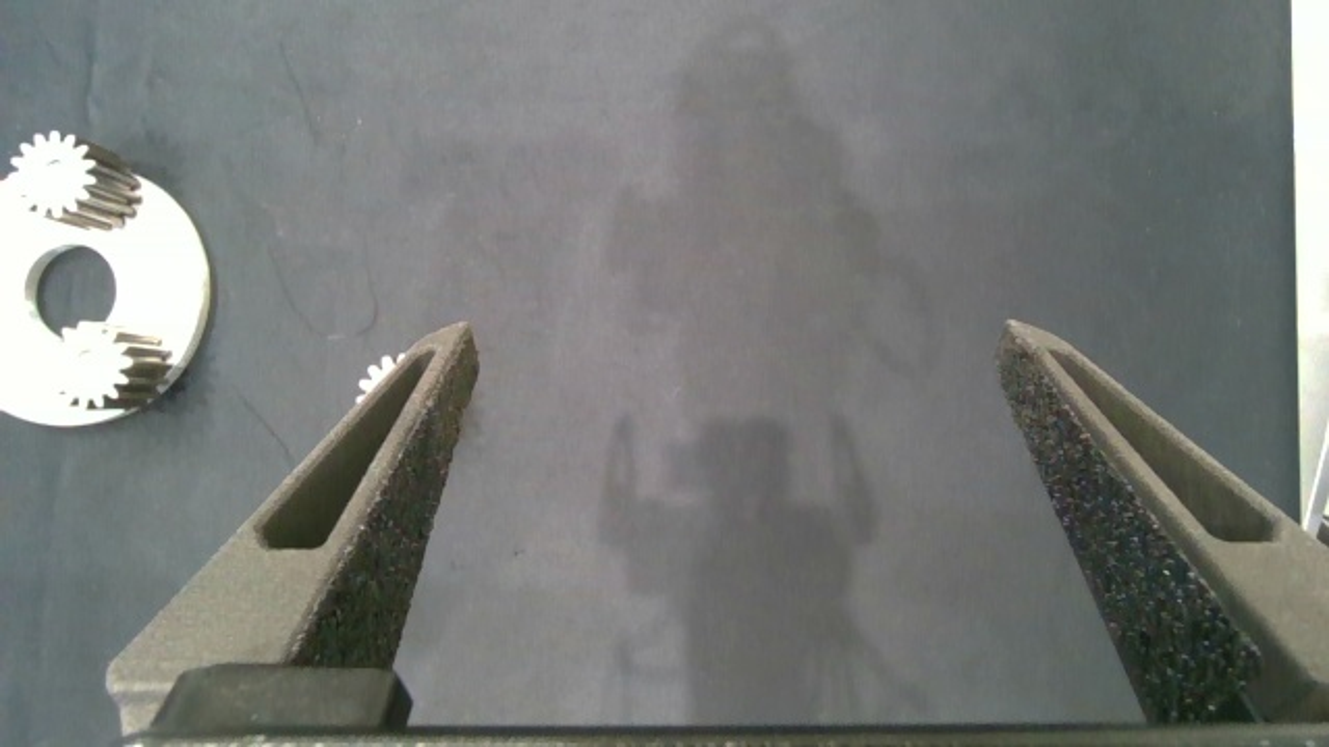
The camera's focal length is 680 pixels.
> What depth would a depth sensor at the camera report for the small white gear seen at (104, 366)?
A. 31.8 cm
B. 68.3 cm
A. 31.8 cm
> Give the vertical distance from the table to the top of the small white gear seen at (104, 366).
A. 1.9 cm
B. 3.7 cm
B. 3.7 cm
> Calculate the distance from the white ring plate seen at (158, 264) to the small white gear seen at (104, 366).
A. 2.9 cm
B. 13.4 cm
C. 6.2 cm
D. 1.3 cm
C. 6.2 cm
